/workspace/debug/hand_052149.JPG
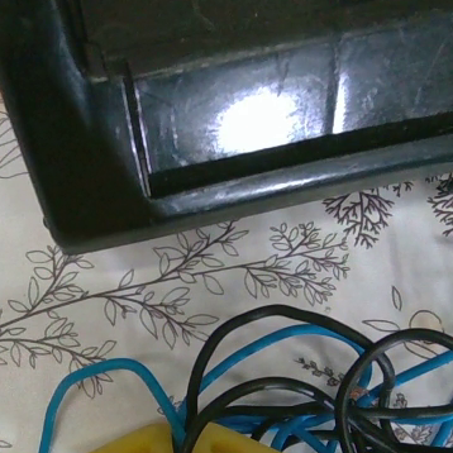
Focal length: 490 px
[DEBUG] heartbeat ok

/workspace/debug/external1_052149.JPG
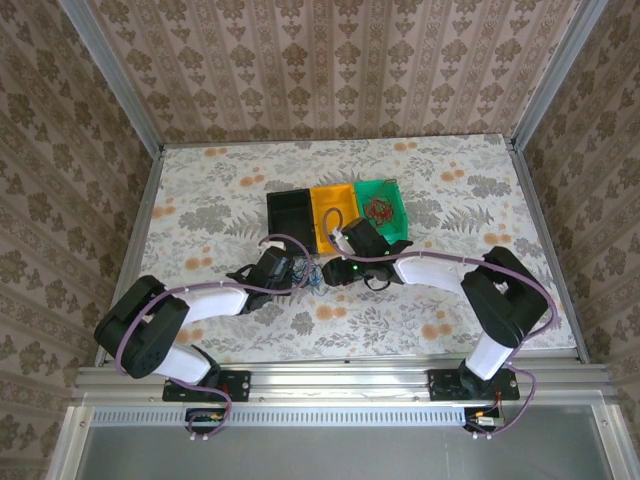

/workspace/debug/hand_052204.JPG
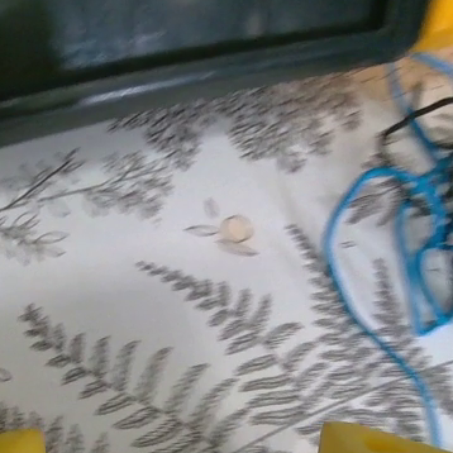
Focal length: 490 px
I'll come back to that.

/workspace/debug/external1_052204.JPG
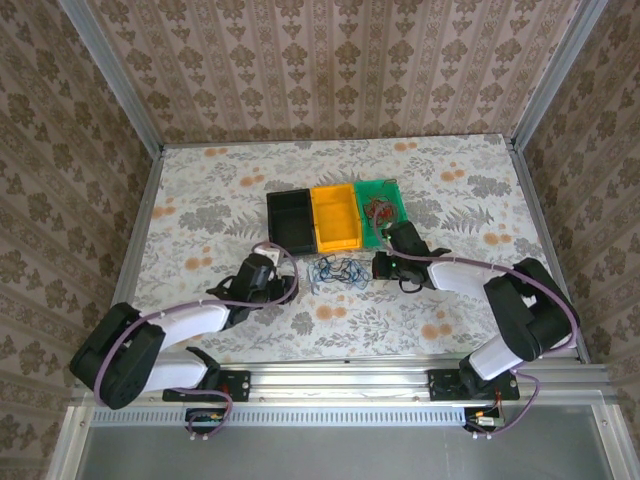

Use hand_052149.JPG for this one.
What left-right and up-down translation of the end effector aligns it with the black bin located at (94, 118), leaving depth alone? 1.1 centimetres left and 6.2 centimetres up
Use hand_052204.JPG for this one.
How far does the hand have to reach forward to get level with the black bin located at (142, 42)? ~3.4 centimetres
